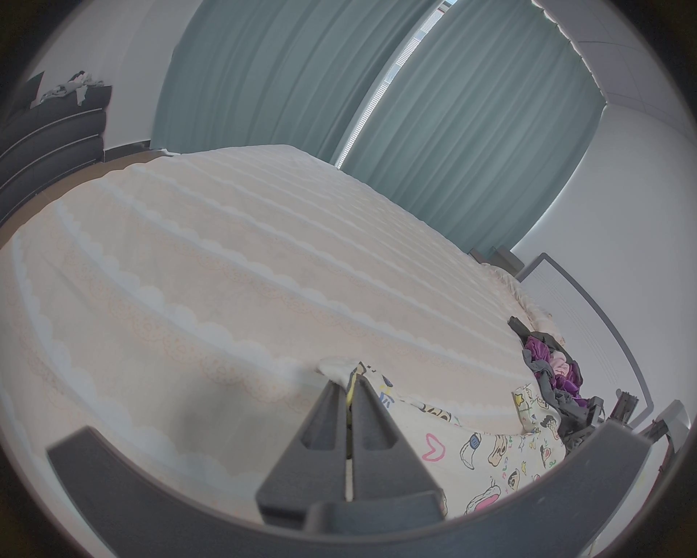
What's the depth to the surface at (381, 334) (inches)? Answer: About 7 inches from the camera.
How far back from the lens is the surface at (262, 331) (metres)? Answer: The camera is 0.13 metres from the surface at (262, 331).
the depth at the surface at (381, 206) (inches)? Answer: Depth: 27 inches.
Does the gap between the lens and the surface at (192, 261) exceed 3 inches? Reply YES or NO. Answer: YES
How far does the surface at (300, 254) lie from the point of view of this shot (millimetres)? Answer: I'd estimate 216 millimetres.
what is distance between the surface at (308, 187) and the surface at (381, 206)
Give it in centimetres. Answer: I'd say 36 centimetres.
